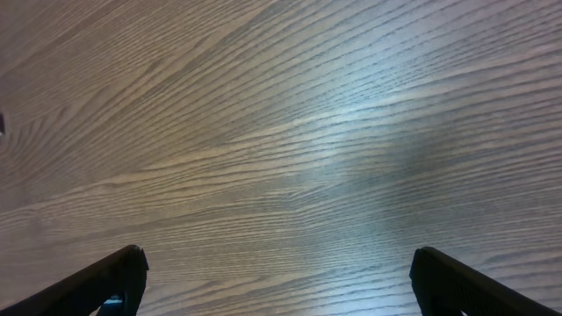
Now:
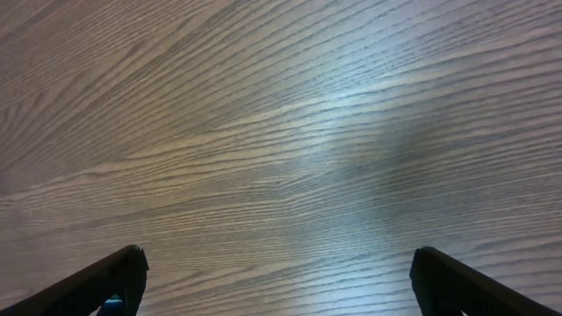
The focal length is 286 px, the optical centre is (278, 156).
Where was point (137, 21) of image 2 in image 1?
[156, 40]
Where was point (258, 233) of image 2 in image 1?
[270, 243]
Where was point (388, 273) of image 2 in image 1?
[399, 285]
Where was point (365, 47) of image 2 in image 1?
[374, 64]
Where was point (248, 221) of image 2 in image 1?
[260, 232]
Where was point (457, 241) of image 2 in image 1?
[468, 253]
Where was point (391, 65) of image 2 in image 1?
[399, 80]
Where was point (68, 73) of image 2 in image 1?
[90, 88]
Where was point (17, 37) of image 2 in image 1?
[45, 56]
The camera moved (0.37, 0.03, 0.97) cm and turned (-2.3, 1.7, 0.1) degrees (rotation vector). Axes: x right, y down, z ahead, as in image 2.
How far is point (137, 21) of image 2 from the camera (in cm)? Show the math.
Same point in image 1: (156, 40)
Lens distortion: small
Without the rotation = (156, 40) rotated by (2.3, -1.7, -0.1) degrees = (143, 25)
Disparity in x = 143 - 137 = 6 px, too small to triangulate
Depth ≈ 32.1 cm
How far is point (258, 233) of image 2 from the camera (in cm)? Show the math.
Same point in image 1: (270, 243)
Lens distortion: small
Without the rotation = (270, 243) rotated by (2.3, -1.7, -0.1) degrees = (262, 231)
Disparity in x = 262 - 258 = 4 px, too small to triangulate
Depth ≈ 31.9 cm
